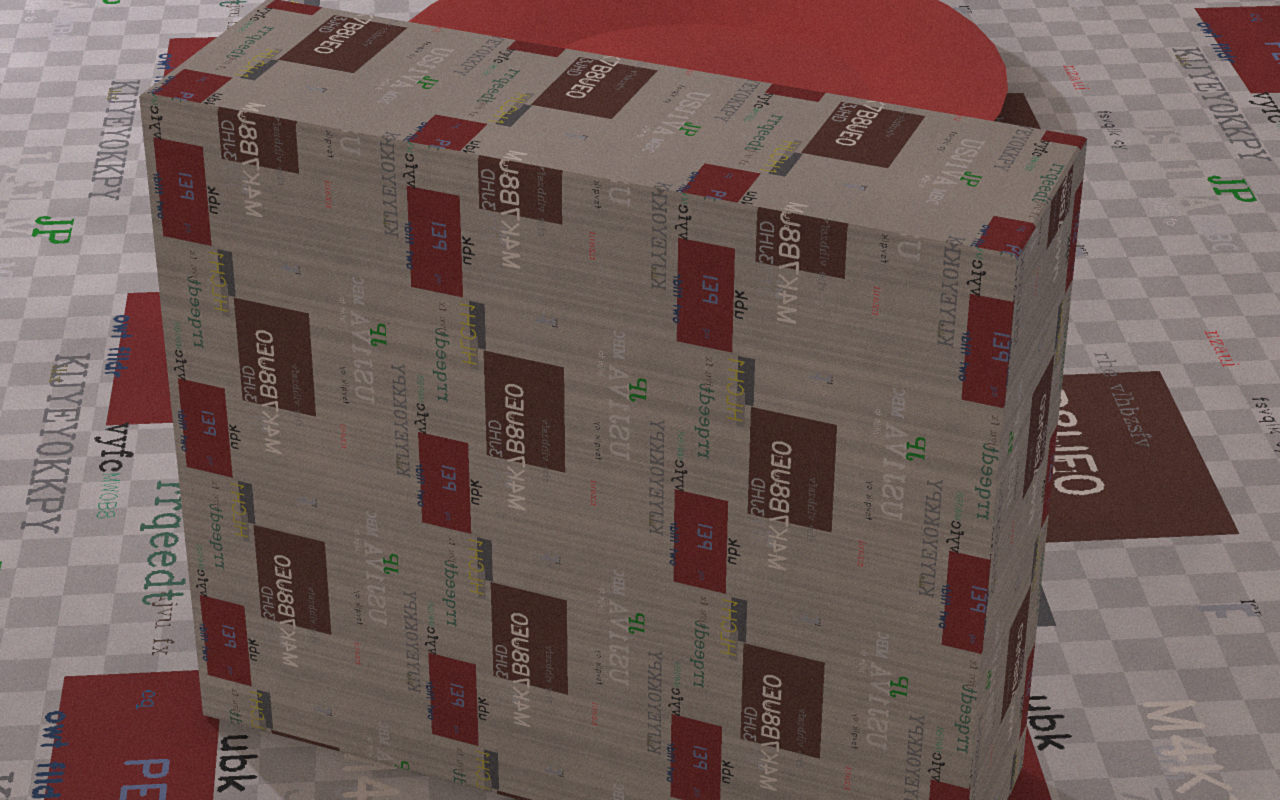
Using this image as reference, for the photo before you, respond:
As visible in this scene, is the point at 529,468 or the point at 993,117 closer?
the point at 529,468

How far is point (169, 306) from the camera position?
630mm

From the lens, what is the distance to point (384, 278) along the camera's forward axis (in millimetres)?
602

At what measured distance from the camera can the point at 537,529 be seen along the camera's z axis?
2.039 ft

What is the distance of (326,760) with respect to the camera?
682 mm

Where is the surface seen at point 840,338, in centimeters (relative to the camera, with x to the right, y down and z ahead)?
(4.3, -1.3, 56.3)

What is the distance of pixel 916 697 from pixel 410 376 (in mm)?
138

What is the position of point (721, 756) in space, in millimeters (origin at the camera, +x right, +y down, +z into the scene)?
(20, 86, 635)

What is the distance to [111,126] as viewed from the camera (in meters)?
1.001

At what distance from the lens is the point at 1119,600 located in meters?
0.743

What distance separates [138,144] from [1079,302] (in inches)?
14.00

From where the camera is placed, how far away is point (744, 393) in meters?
0.580

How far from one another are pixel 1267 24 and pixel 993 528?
57.6 cm

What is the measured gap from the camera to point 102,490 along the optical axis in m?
0.789

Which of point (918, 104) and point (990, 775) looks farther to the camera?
point (918, 104)

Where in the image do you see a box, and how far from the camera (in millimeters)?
(607, 413), 597 millimeters

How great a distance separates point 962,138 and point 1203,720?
7.79 inches
